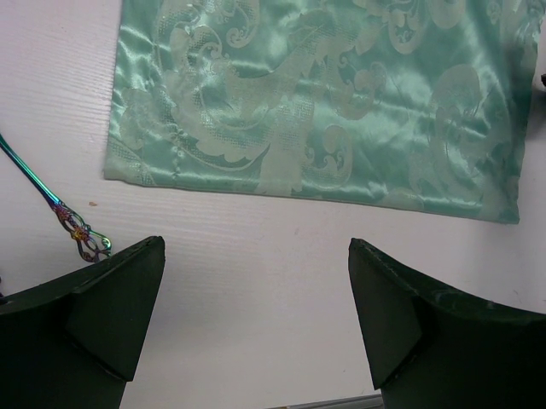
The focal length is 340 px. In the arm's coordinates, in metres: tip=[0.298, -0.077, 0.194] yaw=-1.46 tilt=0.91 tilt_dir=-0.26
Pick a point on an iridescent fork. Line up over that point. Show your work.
Iridescent fork: pixel (94, 244)
Going straight down, the gripper lands at: (180, 214)
Error right in the image ≈ -0.074 m
Error up in the image ≈ -0.024 m
Image right, in the arm's axes = (cos(yaw), sin(yaw)) = (cos(-1.46), sin(-1.46)) = (0.111, -0.994)
Image up, in the arm's axes = (-sin(yaw), cos(yaw)) = (0.994, 0.111)
Move = error right · image right + error up · image up = -0.074 · (0.111, -0.994) + (-0.024) · (0.994, 0.111) = (-0.032, 0.071) m
Target = tip + move = (0.298, -0.077) + (-0.032, 0.071) = (0.266, -0.006) m
Length of the move = √((-0.032)² + 0.071²) = 0.078 m
Lined up to begin with (within 0.02 m)? 0.078 ≥ 0.02, so no
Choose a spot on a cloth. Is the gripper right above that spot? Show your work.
Cloth: pixel (380, 102)
Going straight down, the gripper lands at: (180, 214)
Error right in the image ≈ 0.227 m
Error up in the image ≈ 0.126 m
Image right, in the arm's axes = (cos(yaw), sin(yaw)) = (cos(-1.46), sin(-1.46)) = (0.111, -0.994)
Image up, in the arm's axes = (-sin(yaw), cos(yaw)) = (0.994, 0.111)
Move = error right · image right + error up · image up = 0.227 · (0.111, -0.994) + 0.126 · (0.994, 0.111) = (0.150, -0.212) m
Target = tip + move = (0.298, -0.077) + (0.150, -0.212) = (0.448, -0.289) m
Length of the move = √(0.150² + (-0.212)²) = 0.260 m
Lined up (within 0.02 m)? 0.260 ≥ 0.02, so no
